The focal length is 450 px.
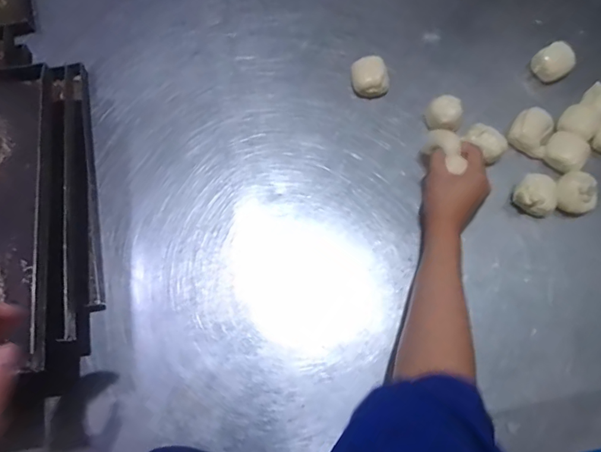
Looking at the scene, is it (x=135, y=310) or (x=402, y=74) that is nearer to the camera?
(x=135, y=310)

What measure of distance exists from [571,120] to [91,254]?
0.734 m

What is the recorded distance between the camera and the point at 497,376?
58.8 cm

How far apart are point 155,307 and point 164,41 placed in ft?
1.452

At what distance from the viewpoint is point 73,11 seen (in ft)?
2.561

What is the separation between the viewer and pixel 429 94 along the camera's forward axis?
2.331 ft

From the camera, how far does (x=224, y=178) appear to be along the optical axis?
665mm

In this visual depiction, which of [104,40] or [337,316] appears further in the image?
[104,40]

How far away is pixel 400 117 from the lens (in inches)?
27.55

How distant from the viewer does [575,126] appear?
67.6 cm

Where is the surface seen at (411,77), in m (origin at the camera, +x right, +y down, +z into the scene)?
(0.179, -0.239, 0.720)

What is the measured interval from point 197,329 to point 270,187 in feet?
0.740

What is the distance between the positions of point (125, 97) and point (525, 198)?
625 millimetres

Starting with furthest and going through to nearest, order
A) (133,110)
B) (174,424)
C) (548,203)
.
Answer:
(133,110) → (548,203) → (174,424)

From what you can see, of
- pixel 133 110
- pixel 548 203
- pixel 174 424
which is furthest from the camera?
pixel 133 110

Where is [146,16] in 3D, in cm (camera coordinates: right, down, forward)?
(-26.6, -36.2, 77.1)

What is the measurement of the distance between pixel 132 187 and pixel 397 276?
404 millimetres

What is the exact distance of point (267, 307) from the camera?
60.5 centimetres

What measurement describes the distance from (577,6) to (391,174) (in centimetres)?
47.9

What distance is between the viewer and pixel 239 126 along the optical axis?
688 millimetres

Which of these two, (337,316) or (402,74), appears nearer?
(337,316)

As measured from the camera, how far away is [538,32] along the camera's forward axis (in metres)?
0.748

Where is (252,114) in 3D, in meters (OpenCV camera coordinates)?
(-0.075, -0.173, 0.693)
